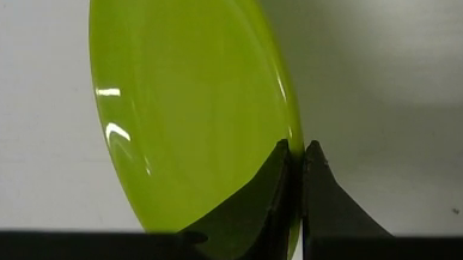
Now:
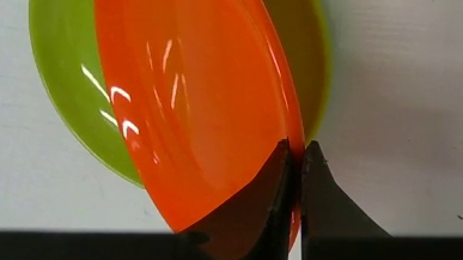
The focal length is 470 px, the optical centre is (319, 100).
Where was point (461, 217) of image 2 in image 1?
[456, 211]
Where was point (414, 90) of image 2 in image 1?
[376, 75]
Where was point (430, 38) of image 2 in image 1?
[382, 16]
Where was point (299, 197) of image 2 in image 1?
on the gripper
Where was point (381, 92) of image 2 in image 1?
[342, 83]
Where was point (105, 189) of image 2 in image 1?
[102, 215]
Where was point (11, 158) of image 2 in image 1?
[17, 192]
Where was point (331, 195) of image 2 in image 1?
on the gripper
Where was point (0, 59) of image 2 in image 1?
out of view
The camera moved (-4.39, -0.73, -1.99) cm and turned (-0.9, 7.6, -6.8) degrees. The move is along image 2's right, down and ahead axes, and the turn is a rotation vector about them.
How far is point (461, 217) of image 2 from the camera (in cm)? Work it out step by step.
In image 1: (456, 211)
Lens distortion: small
Without the rotation = (456, 211) rotated by (0.9, -7.6, 6.8) degrees = (377, 212)
Parallax in x = 377 − 461 = -84 px
Pixels from centre = 377 − 319 = 58 px
Depth = (focal length × move right − pixels from centre × move ahead) / parallax = (470 × (-4.39) − 58 × (-1.99)) / (-84) = (-2063.3 − (-115.42)) / (-84) = -1947.88 / (-84) = 23.2 cm
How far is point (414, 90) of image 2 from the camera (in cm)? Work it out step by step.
In image 1: (376, 75)
Lens distortion: small
Without the rotation = (376, 75) rotated by (0.9, -7.6, 6.8) degrees = (317, 71)
Parallax in x = 317 − 414 = -97 px
Pixels from centre = 317 − 319 = -2 px
Depth = (focal length × move right − pixels from centre × move ahead) / parallax = (470 × (-4.39) − (-2) × (-1.99)) / (-97) = (-2063.3 − 3.98) / (-97) = -2067.28 / (-97) = 21.3 cm
